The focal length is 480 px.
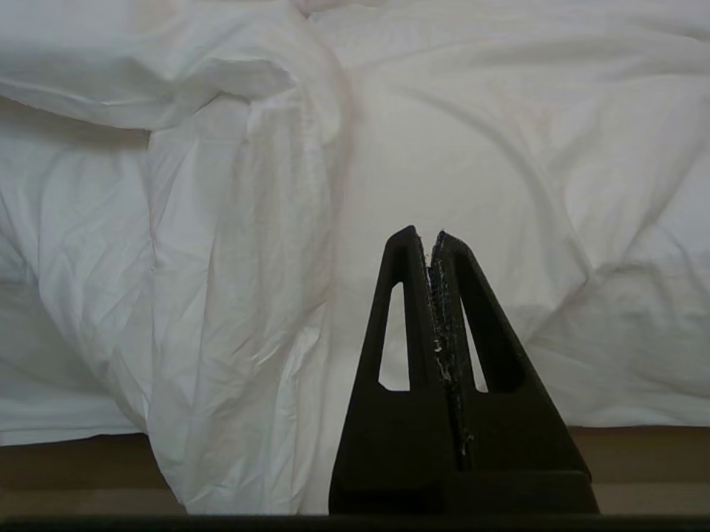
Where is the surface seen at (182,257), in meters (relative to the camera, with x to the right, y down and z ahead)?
(-0.118, -0.006, 0.339)

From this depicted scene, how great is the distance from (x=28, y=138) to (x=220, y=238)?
26.4 cm

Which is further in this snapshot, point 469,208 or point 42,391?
point 42,391

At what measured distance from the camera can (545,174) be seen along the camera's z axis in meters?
0.369

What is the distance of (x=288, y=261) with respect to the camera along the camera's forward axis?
1.020 feet

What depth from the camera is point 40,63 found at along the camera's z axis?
38.9 cm

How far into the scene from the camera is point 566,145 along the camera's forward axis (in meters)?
0.386

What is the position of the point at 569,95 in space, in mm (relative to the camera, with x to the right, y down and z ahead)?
(194, -154, 417)

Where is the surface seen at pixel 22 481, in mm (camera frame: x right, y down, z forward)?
(-572, 373, 867)

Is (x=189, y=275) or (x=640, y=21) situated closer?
(x=189, y=275)

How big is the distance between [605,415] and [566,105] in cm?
33.0

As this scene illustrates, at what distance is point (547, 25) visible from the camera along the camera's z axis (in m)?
0.457

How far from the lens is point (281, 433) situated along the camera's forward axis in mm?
330

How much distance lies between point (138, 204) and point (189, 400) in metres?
0.179

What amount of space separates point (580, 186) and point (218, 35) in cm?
31.8

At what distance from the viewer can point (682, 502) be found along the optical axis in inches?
28.61

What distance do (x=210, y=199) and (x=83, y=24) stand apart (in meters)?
0.172

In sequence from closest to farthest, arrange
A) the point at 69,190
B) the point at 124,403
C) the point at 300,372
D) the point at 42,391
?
1. the point at 300,372
2. the point at 124,403
3. the point at 69,190
4. the point at 42,391

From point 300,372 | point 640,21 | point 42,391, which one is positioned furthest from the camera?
point 42,391

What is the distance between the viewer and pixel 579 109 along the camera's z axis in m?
0.408

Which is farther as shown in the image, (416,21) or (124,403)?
(416,21)

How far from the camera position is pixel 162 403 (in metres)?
0.340

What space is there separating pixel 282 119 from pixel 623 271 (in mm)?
310
